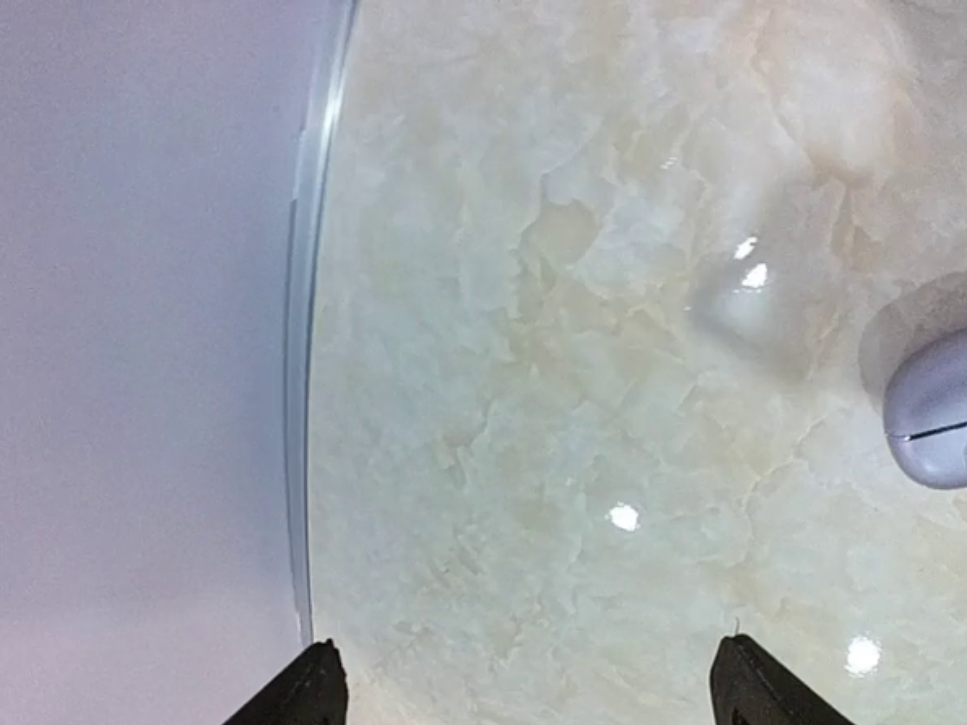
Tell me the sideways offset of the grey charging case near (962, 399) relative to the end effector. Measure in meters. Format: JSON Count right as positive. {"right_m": 0.13}
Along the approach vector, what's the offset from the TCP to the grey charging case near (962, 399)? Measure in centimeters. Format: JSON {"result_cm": 5}
